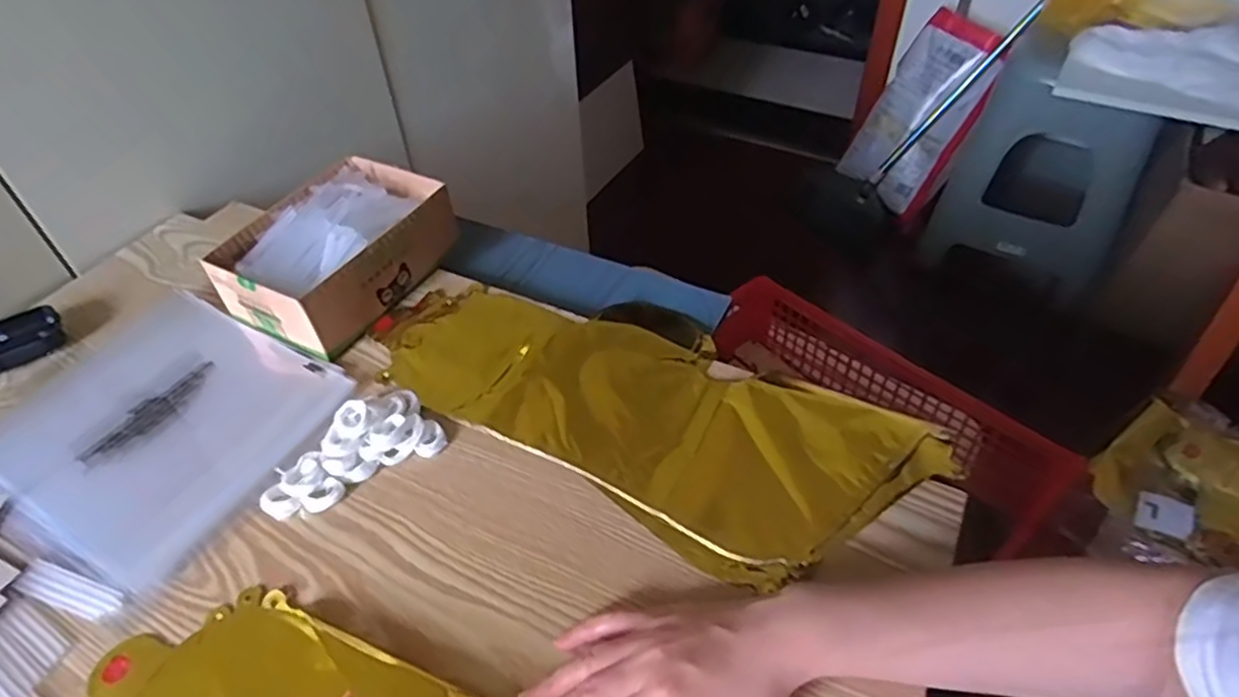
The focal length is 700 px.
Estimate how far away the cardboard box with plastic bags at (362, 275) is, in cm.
62.4
